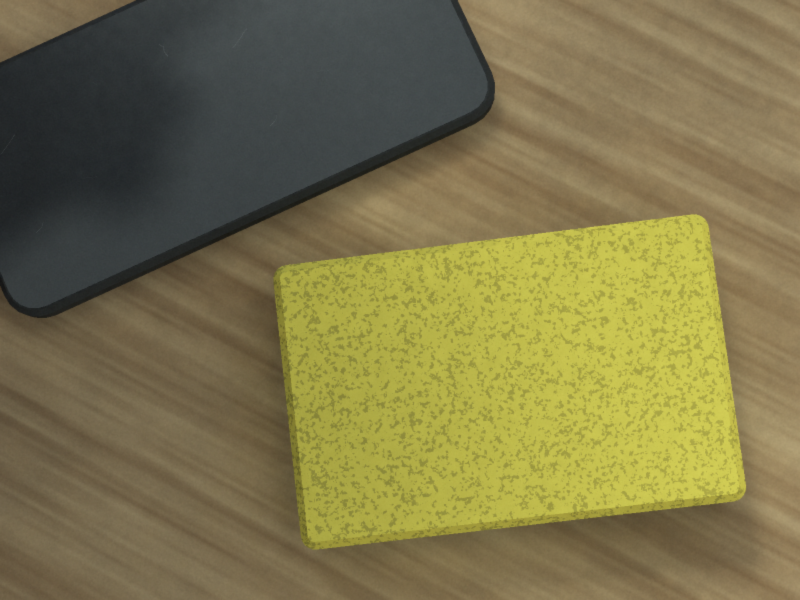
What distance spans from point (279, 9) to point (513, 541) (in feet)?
0.509

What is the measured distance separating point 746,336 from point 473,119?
92mm

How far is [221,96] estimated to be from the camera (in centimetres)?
36.5

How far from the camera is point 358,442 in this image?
0.335m

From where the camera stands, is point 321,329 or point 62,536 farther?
point 62,536

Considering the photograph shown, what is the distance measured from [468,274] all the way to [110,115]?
0.108 m

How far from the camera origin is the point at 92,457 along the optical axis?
36.5 centimetres

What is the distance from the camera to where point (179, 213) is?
0.362 m

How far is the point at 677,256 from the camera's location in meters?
0.336

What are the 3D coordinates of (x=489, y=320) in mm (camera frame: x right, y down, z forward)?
(22, 5, 337)

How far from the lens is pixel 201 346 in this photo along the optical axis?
36.6 centimetres

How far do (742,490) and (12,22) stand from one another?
9.18 inches

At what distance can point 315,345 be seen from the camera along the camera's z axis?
1.111 ft

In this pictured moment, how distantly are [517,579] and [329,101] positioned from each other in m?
0.136

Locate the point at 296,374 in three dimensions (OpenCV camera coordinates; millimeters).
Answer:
(-26, 19, 338)

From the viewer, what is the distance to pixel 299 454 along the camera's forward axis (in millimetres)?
336

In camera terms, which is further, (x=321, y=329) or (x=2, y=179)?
(x=2, y=179)

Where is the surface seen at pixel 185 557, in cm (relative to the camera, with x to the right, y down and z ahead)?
(-5.7, 6.8, 36.1)

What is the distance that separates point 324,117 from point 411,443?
92mm

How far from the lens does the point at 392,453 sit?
335mm
